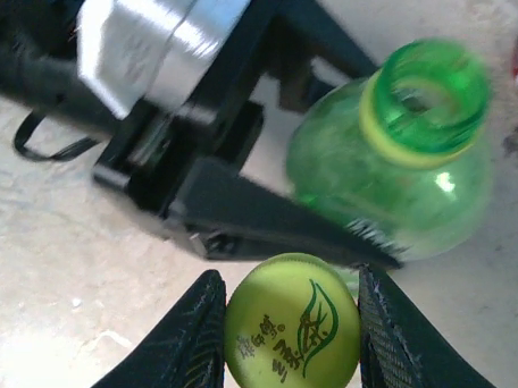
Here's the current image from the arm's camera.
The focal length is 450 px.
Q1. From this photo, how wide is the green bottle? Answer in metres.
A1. 0.060 meters

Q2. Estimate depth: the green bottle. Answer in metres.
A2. 0.117 meters

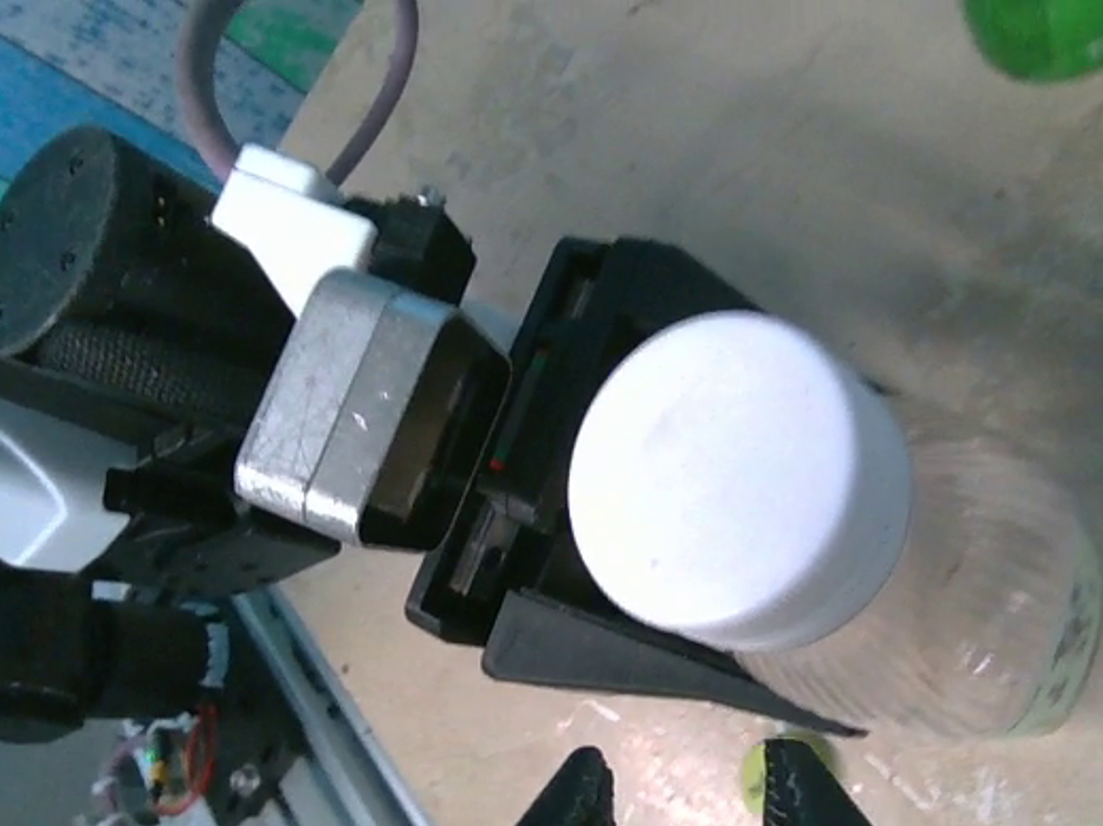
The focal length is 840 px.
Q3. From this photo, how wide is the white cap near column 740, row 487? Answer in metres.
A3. 0.043 meters

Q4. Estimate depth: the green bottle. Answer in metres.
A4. 0.279 meters

